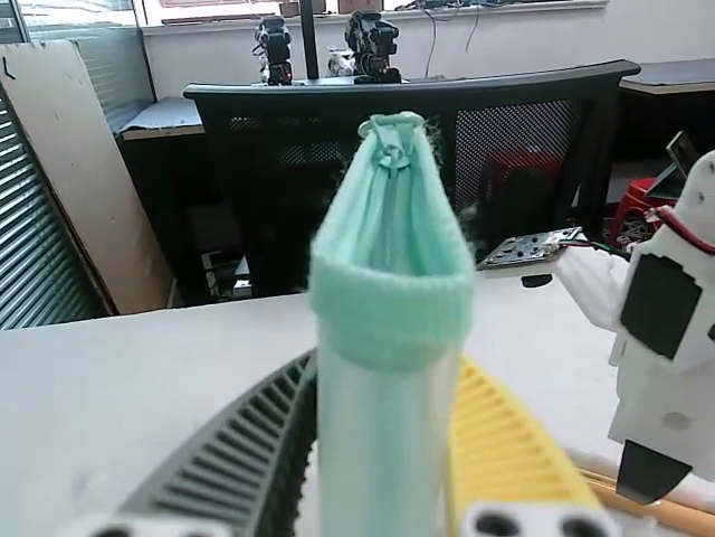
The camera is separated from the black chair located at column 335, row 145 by 517mm.
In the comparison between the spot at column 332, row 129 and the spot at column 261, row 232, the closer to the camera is the spot at column 332, row 129.
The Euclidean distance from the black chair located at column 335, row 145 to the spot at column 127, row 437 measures 326mm.
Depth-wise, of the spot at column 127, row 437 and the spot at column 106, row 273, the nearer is the spot at column 127, row 437.
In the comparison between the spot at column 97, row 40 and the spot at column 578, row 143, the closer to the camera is the spot at column 578, row 143.
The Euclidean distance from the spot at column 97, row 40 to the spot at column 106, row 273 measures 636mm.
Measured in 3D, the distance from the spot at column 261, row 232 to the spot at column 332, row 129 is 176mm.
